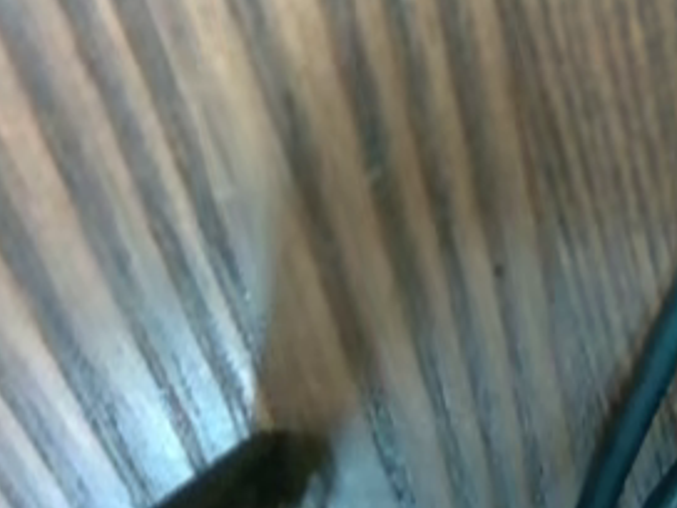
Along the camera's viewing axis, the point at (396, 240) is 3.4 inches out.
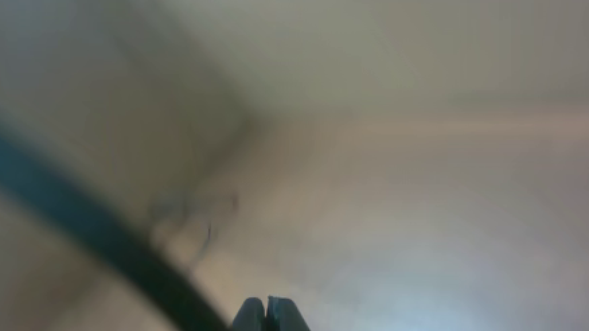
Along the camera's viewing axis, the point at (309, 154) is 24.9 inches out.
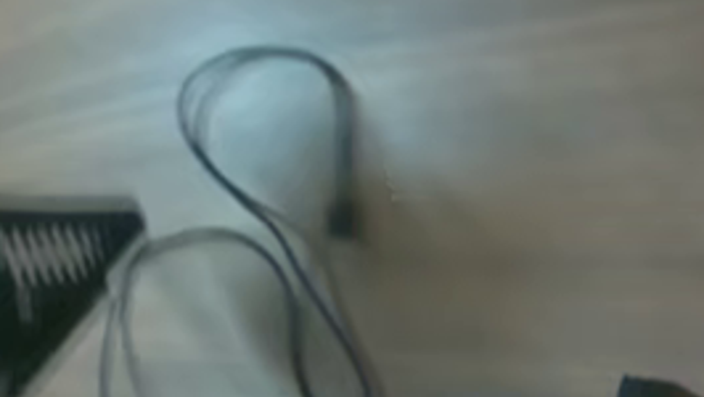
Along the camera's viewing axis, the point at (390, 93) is 15.6 inches out.
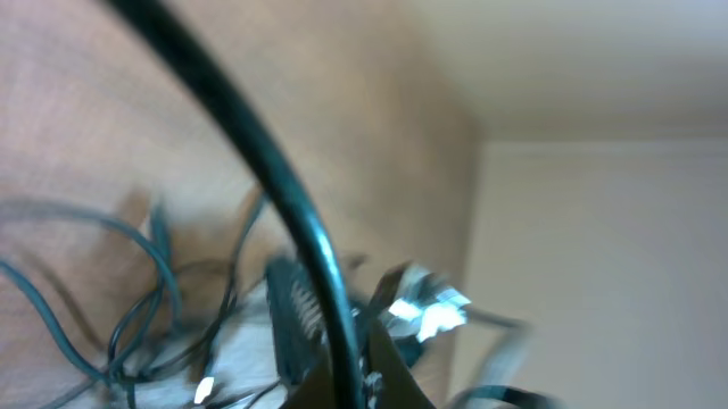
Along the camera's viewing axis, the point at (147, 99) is 8.2 inches out.
